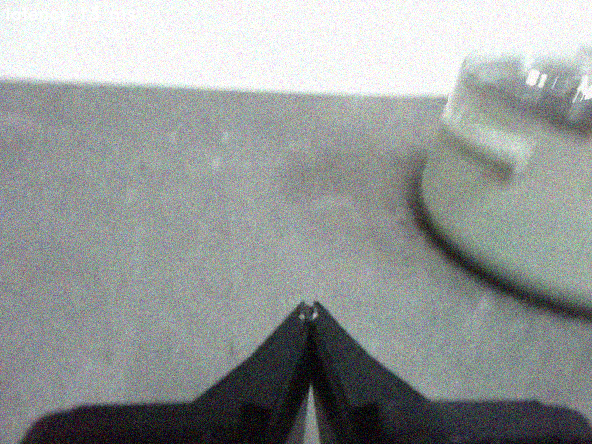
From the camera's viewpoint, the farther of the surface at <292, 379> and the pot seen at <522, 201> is the pot seen at <522, 201>.
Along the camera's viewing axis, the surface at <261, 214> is 418 mm out.
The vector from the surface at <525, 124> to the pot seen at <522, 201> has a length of 52 mm.
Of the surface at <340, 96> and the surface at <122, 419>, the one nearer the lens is the surface at <122, 419>.
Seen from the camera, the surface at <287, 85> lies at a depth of 747 mm.
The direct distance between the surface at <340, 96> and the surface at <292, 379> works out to 695 mm.
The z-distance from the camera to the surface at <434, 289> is 349 mm.
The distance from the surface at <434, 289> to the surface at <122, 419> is 324 mm.
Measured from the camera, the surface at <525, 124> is 294 mm away.
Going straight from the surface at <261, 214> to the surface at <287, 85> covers 397 mm.
